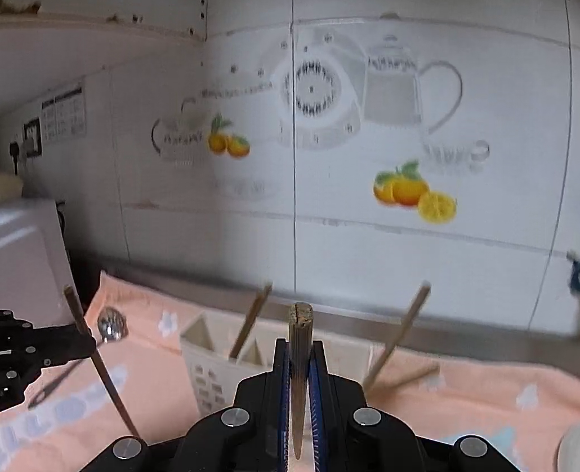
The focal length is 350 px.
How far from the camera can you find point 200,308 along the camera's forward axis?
1.692 feet

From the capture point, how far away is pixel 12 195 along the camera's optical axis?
581 millimetres

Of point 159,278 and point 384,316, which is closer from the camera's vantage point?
point 384,316

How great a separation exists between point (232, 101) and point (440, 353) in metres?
0.42

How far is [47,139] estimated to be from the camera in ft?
1.96

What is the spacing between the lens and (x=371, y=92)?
0.36m

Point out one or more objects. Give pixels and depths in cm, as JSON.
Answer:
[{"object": "microwave", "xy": [8, 252], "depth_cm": 43.3}]

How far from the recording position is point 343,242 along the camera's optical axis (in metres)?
0.43

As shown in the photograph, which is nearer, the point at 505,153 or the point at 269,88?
the point at 505,153

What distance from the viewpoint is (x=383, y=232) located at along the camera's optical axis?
410mm

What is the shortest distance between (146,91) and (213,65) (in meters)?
0.13

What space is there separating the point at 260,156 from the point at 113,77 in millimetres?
310

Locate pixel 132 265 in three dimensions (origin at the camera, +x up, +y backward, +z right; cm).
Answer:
(-4.9, -58.1, -28.6)

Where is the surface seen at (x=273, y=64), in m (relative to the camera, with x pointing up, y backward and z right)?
(0.212, -0.390, -0.020)

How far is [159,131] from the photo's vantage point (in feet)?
1.59

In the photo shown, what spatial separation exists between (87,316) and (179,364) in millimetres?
234

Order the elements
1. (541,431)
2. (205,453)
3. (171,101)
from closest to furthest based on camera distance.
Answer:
(205,453) → (541,431) → (171,101)

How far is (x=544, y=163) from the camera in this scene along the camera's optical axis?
30.7cm
